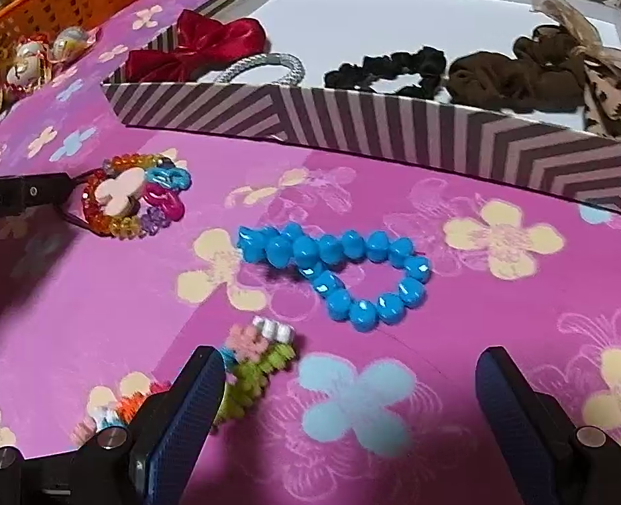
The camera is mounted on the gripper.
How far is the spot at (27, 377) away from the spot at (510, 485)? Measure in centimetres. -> 20.3 centimetres
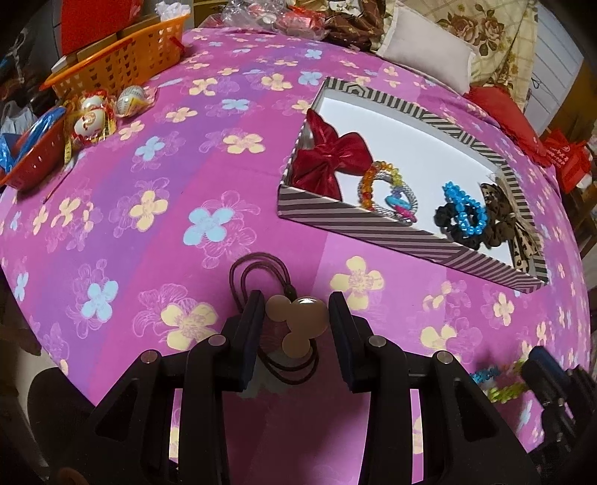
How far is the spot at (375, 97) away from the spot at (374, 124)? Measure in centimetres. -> 4.7 centimetres
